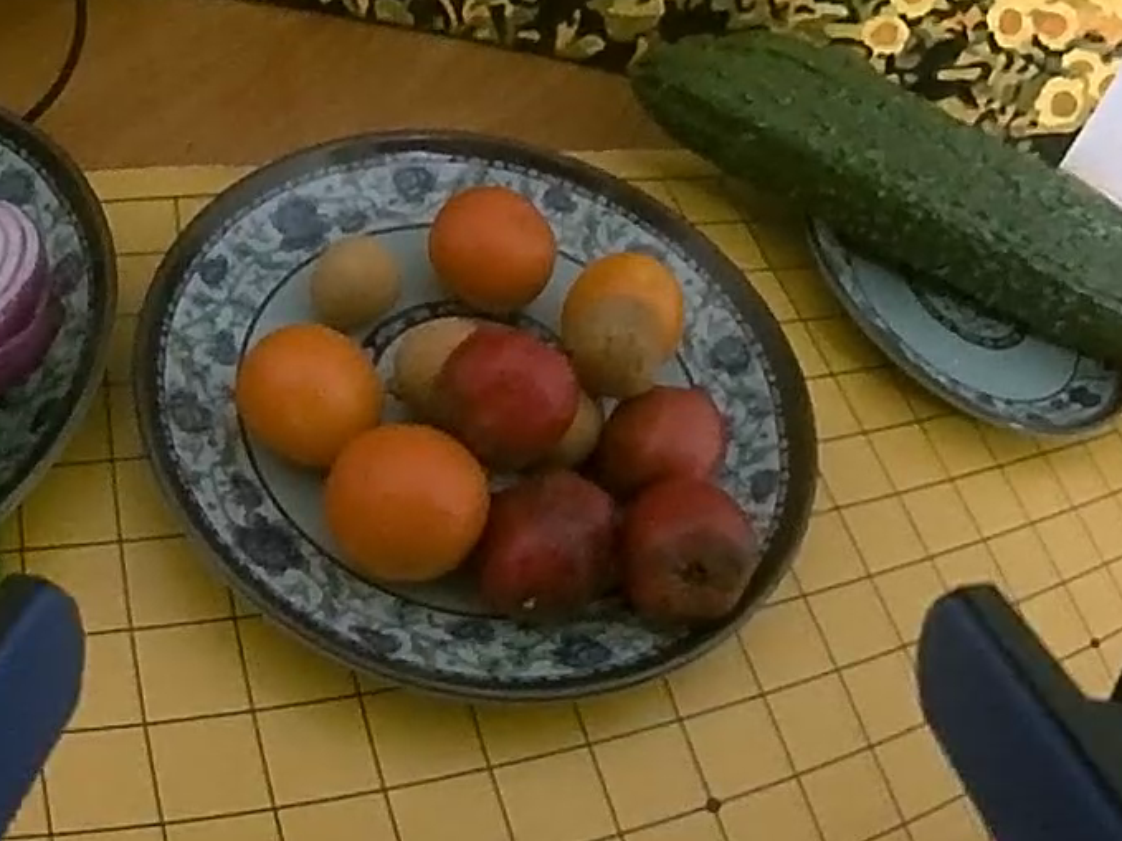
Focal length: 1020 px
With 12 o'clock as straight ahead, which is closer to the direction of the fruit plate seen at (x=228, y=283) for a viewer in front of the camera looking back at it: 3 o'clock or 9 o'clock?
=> 3 o'clock
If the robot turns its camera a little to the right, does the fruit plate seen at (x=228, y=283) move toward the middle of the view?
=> no
